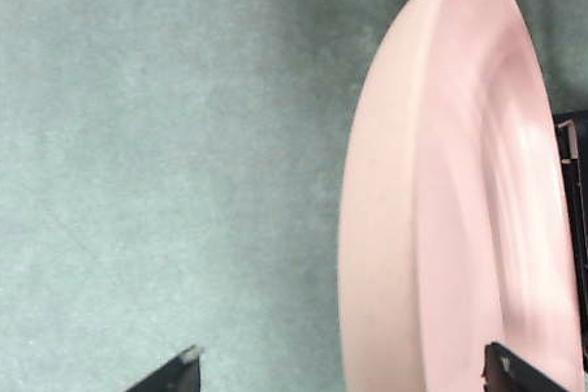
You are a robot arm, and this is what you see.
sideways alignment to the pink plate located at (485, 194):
right: 5.5 cm
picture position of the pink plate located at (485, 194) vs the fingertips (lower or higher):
higher
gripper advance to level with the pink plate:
11.6 cm
